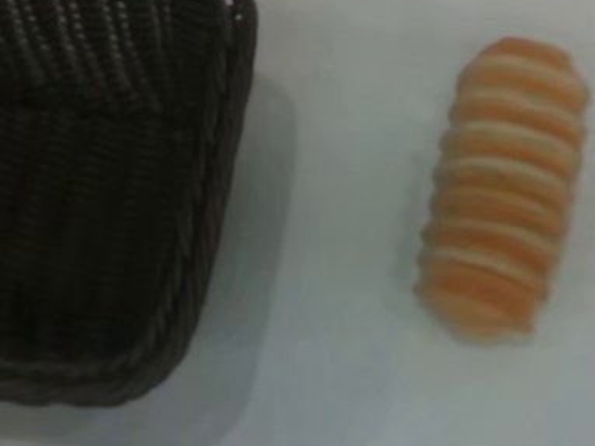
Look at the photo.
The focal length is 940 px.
closer: the spot at [277, 8] or the spot at [196, 389] = The spot at [196, 389].
camera-to-spot at [575, 162] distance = 42.7 cm.
true distance the spot at [319, 36] to the spot at [302, 61] = 1.7 cm.
far object the spot at [556, 414] vs the spot at [302, 61] = The spot at [302, 61].
3D distance between the spot at [277, 8] and the spot at [556, 414] = 26.1 cm.
the spot at [120, 132] observed depth = 49.2 cm.
depth to the spot at [319, 36] = 50.9 cm.
